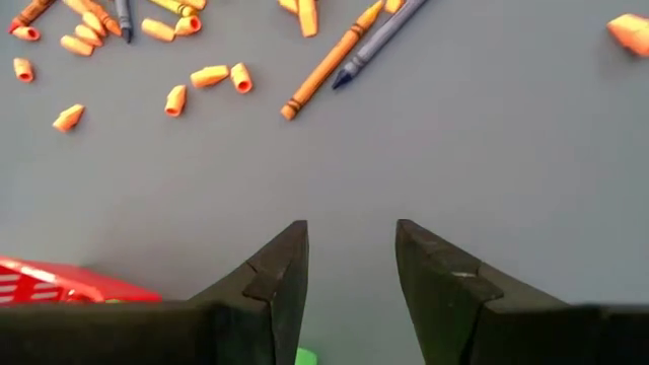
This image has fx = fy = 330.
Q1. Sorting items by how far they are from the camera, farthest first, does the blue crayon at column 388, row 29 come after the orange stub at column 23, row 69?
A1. Yes.

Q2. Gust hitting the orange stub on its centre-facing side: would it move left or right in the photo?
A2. Left.

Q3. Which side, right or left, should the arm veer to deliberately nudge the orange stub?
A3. Left.

